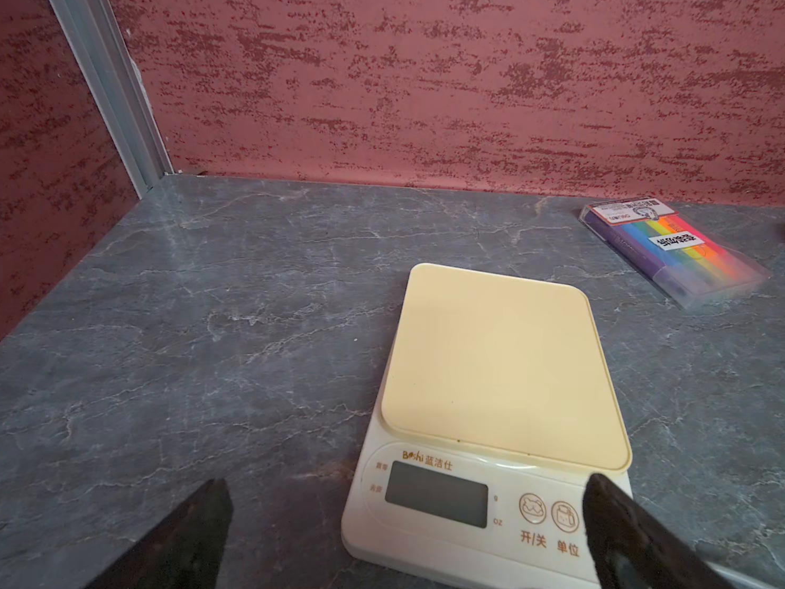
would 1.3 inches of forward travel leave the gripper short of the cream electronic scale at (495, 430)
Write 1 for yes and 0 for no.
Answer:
1
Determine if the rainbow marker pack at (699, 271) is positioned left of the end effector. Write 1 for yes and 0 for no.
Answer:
0
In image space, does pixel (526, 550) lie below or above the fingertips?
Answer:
below
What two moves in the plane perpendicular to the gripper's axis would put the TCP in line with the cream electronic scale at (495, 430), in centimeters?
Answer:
right 4.5, down 5.0
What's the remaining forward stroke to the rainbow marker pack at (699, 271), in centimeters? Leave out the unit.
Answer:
22.1
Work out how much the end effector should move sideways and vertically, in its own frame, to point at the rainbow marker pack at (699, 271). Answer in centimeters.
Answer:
right 25.6, down 3.7
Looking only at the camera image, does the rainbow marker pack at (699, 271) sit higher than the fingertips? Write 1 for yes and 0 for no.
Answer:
1
